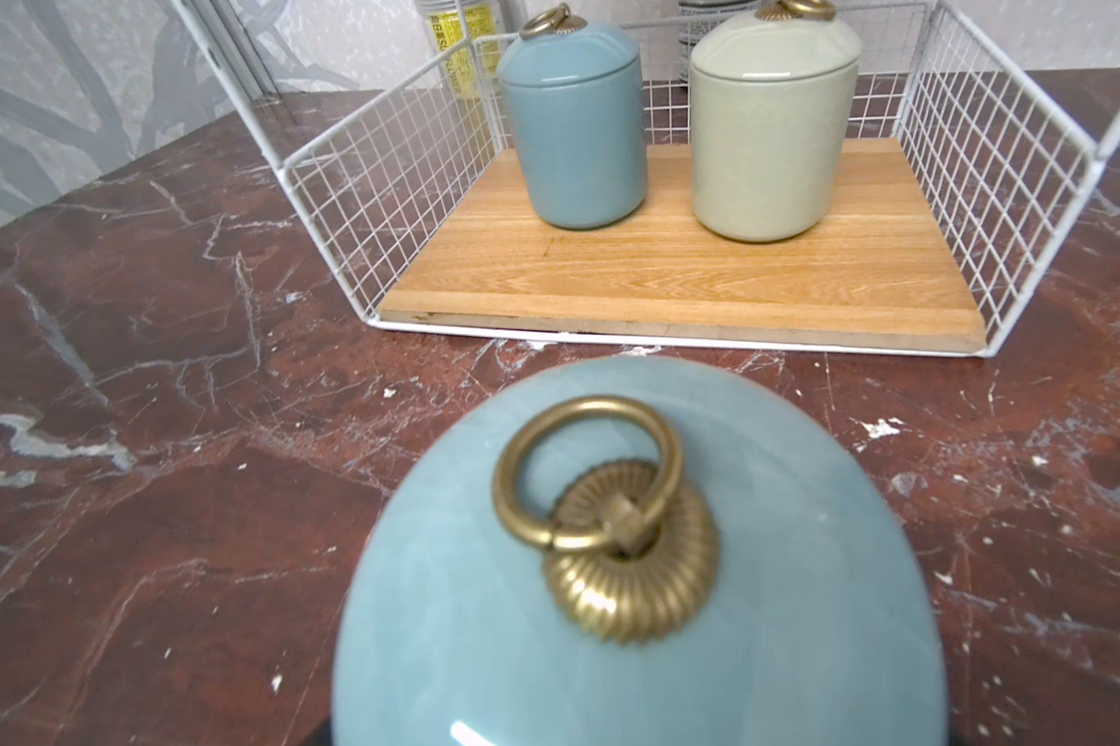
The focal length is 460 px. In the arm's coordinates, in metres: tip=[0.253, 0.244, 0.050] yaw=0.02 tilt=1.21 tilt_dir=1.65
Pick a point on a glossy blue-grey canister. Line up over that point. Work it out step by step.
Glossy blue-grey canister: pixel (569, 72)
Going straight down, the gripper lands at: (655, 699)
Gap right in the picture ≈ -0.025 m
Gap up in the picture ≈ 0.223 m
Picture right, in the arm's axes = (cos(yaw), sin(yaw)) = (cos(0.02), sin(0.02)) = (1.000, 0.020)
Picture up, in the arm's axes = (-sin(yaw), cos(yaw)) = (-0.020, 1.000)
Move = gap right × picture right + gap up × picture up = -0.025 × (1.000, 0.020) + 0.223 × (-0.020, 1.000) = (-0.029, 0.223) m
Goal = tip + move = (0.253, 0.244) + (-0.029, 0.223) = (0.224, 0.467) m
Length of the move = √((-0.029)² + 0.223²) = 0.225 m
Lined up before the move (within 0.02 m)? 0.225 ≥ 0.02, so no
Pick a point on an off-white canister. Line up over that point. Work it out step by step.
Off-white canister: pixel (773, 66)
Going straight down, the gripper lands at: (655, 699)
Gap right in the picture ≈ 0.065 m
Gap up in the picture ≈ 0.194 m
Picture right, in the arm's axes = (cos(yaw), sin(yaw)) = (cos(0.02), sin(0.02)) = (1.000, 0.020)
Picture up, in the arm's axes = (-sin(yaw), cos(yaw)) = (-0.020, 1.000)
Move = gap right × picture right + gap up × picture up = 0.065 × (1.000, 0.020) + 0.194 × (-0.020, 1.000) = (0.061, 0.195) m
Goal = tip + move = (0.253, 0.244) + (0.061, 0.195) = (0.314, 0.439) m
Length of the move = √(0.061² + 0.195²) = 0.204 m
Lined up before the move (within 0.02 m)? 0.204 ≥ 0.02, so no
